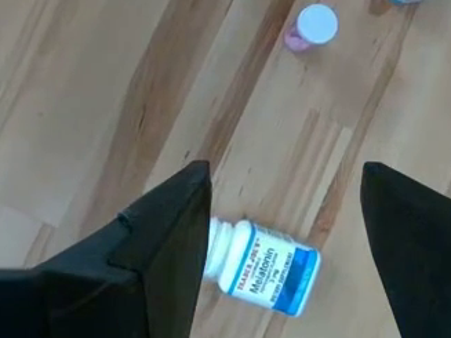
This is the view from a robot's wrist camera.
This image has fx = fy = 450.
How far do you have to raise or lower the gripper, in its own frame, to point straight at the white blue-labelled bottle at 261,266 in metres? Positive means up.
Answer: -0.155
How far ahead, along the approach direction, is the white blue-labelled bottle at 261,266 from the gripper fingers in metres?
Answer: 0.157
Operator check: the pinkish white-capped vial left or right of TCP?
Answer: right
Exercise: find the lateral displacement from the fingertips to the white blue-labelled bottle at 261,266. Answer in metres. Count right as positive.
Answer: -0.006
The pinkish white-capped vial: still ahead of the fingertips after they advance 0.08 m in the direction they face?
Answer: yep
